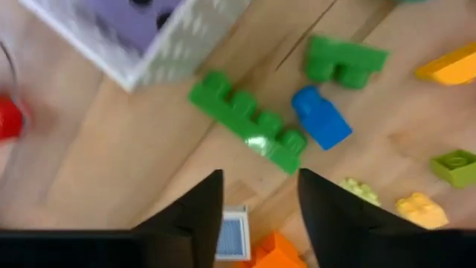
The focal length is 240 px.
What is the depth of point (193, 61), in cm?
20.8
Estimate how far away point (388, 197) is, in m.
0.269
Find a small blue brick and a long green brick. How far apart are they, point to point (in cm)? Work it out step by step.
Small blue brick: at (321, 118), depth ≈ 21.9 cm
Long green brick: at (247, 123), depth ≈ 22.5 cm
Gap across the image ≈ 6.8 cm
Depth gap = 22.5 − 21.9 = 0.6 cm
Distance = √(gap across the image² + depth gap²) = √(6.8² + 0.6²) = 6.8 cm
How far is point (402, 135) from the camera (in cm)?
24.9
